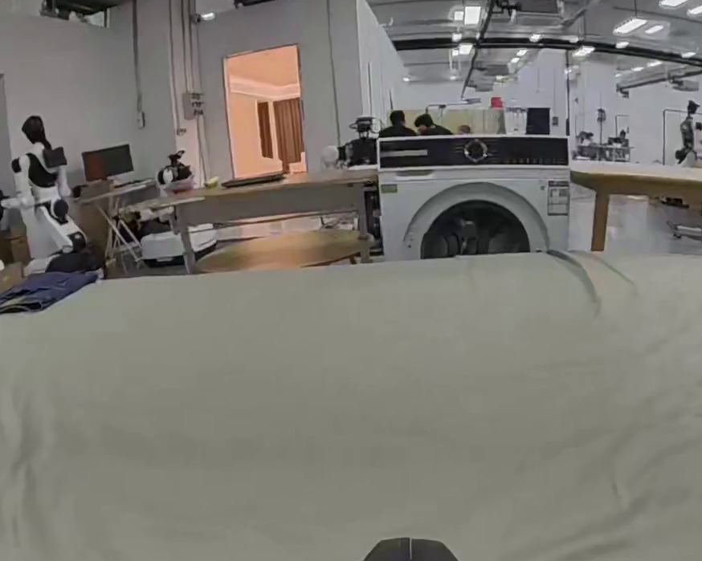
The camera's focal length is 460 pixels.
The depth of the spot at pixel x=567, y=173 is 1.25 meters.
The photo places the spot at pixel x=353, y=111 at a depth of 6.04 meters.
The camera is separated from the spot at pixel x=53, y=381 by 0.58 meters.
